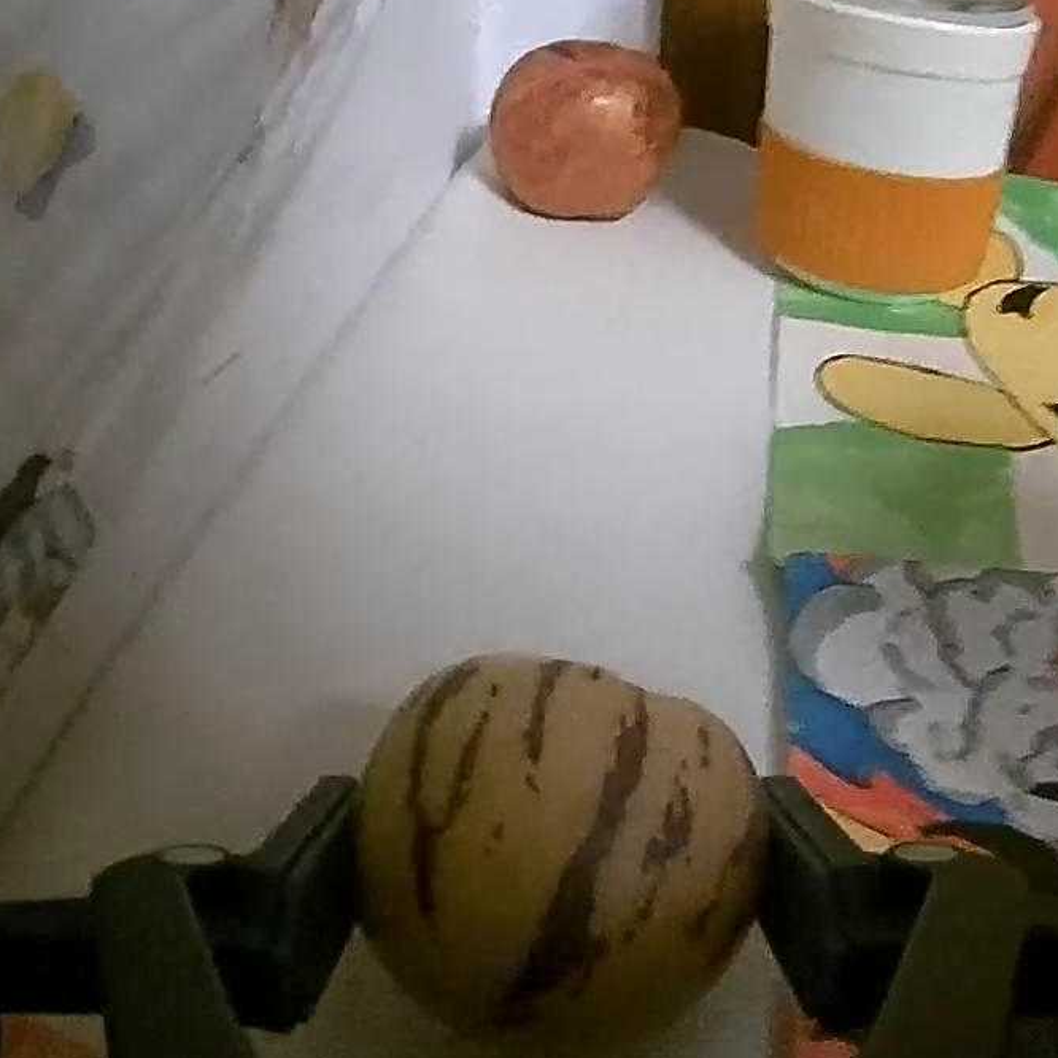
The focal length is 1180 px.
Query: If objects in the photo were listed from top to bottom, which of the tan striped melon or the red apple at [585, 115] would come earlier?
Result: The red apple
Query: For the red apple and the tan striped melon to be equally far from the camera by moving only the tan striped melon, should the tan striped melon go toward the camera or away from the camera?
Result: Away from the camera
